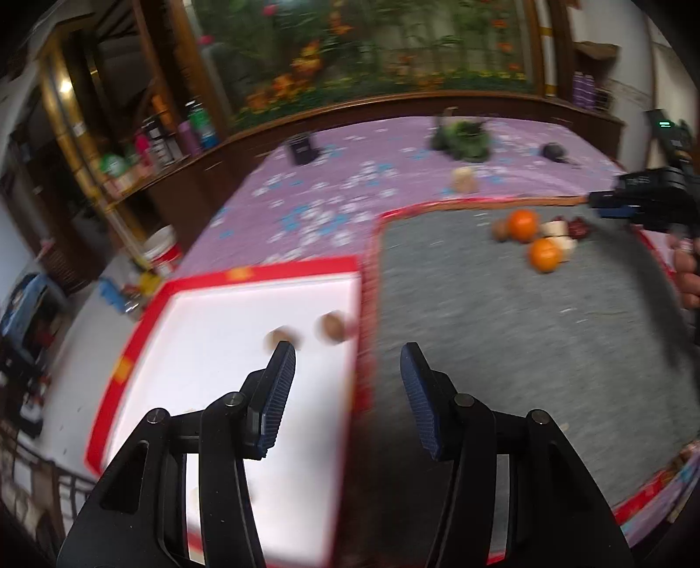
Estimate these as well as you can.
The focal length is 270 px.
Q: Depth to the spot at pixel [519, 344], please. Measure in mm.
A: The z-distance from the camera to the spot at pixel [519, 344] is 177 millimetres.
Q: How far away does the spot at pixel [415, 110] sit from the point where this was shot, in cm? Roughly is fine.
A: Relative to the camera, the spot at pixel [415, 110] sits at a depth of 113 centimetres.
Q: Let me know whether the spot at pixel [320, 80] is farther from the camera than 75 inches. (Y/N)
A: N
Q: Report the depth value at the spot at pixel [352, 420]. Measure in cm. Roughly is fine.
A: The distance between the lens and the spot at pixel [352, 420] is 17 centimetres.
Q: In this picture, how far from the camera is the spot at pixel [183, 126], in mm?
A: The spot at pixel [183, 126] lies at roughly 1110 millimetres from the camera.
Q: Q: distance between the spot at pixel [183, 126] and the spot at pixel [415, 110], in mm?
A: Going straight from the spot at pixel [183, 126] to the spot at pixel [415, 110] covers 1259 millimetres.
